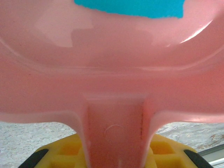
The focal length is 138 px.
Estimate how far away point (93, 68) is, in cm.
7.4
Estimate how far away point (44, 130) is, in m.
0.125
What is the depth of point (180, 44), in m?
0.075
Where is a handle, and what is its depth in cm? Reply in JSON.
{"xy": [115, 130], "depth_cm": 5.5}
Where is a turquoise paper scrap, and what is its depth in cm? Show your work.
Location: (129, 7)
Edges: (92, 9), (183, 9)
Size in the image = 183 - 92 = 91 px
Real size ≈ 4.5 cm
Depth = focal length * real size / size in the image = 138 * 4.5 / 91 = 6.8 cm
